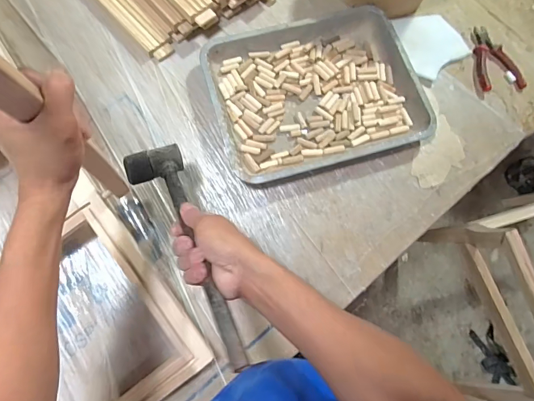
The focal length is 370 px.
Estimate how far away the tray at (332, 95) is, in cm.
70.1
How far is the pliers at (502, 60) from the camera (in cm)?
75.7
